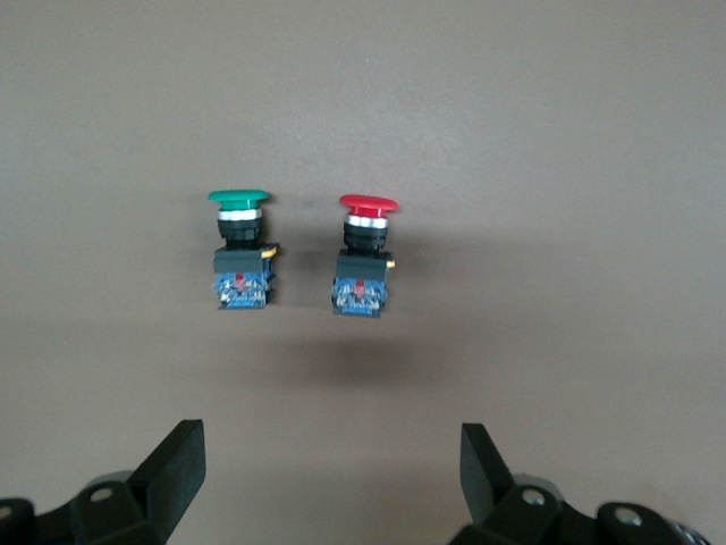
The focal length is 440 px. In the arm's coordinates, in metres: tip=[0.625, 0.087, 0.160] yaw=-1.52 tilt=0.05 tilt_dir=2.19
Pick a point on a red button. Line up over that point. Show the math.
Red button: at (365, 254)
Going straight down, the gripper lands at: (358, 324)
Gap right in the image ≈ 0.007 m
Gap up in the image ≈ 0.054 m
Image right, in the arm's axes = (cos(yaw), sin(yaw)) = (cos(-1.52), sin(-1.52)) = (0.051, -0.999)
Image up, in the arm's axes = (-sin(yaw), cos(yaw)) = (0.999, 0.051)
Move = gap right · image right + gap up · image up = 0.007 · (0.051, -0.999) + 0.054 · (0.999, 0.051) = (0.054, -0.004) m
Target = tip + move = (0.625, 0.087) + (0.054, -0.004) = (0.679, 0.083) m
Distance to move = √(0.054² + (-0.004)²) = 0.054 m
Lined up before the move (within 0.02 m)? 0.054 ≥ 0.02, so no
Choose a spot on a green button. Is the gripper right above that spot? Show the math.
Green button: at (241, 248)
Going straight down, the gripper lands at: (358, 324)
Gap right in the image ≈ -0.075 m
Gap up in the image ≈ 0.060 m
Image right, in the arm's axes = (cos(yaw), sin(yaw)) = (cos(-1.52), sin(-1.52)) = (0.051, -0.999)
Image up, in the arm's axes = (-sin(yaw), cos(yaw)) = (0.999, 0.051)
Move = gap right · image right + gap up · image up = -0.075 · (0.051, -0.999) + 0.060 · (0.999, 0.051) = (0.056, 0.078) m
Target = tip + move = (0.625, 0.087) + (0.056, 0.078) = (0.681, 0.165) m
Distance to move = √(0.056² + 0.078²) = 0.096 m
Lined up (within 0.02 m)? 0.096 ≥ 0.02, so no
